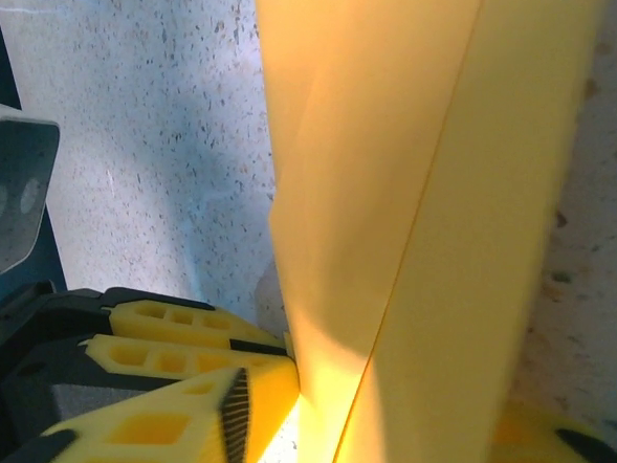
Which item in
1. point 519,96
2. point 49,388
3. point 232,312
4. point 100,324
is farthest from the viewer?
point 232,312

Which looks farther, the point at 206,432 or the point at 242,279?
the point at 242,279

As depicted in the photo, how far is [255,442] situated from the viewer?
0.367 feet

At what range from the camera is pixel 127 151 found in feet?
0.753

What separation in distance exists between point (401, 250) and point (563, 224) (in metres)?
0.029

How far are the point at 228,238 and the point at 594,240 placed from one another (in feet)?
0.396

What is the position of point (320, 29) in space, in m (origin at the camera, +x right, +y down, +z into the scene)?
(0.003, -0.047, 0.095)

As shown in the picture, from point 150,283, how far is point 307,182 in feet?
0.593

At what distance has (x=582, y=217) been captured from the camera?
6.4cm

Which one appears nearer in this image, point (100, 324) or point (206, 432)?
point (206, 432)

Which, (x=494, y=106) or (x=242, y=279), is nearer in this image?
(x=494, y=106)

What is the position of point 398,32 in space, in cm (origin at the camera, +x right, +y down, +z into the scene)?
(1.7, -3.8, 7.8)

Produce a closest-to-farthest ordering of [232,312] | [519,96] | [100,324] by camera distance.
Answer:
[519,96] < [100,324] < [232,312]

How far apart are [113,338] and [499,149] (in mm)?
110

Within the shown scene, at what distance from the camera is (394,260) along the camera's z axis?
86 mm

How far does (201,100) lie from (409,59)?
9.5 centimetres

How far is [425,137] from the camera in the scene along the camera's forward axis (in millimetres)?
76

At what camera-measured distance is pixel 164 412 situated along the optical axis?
2.71 inches

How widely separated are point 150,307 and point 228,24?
97 mm

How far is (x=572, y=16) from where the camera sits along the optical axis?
58 mm

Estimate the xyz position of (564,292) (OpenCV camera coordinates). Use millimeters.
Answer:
(43, 10, 69)

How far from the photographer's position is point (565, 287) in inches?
2.70

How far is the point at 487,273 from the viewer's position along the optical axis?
71 mm
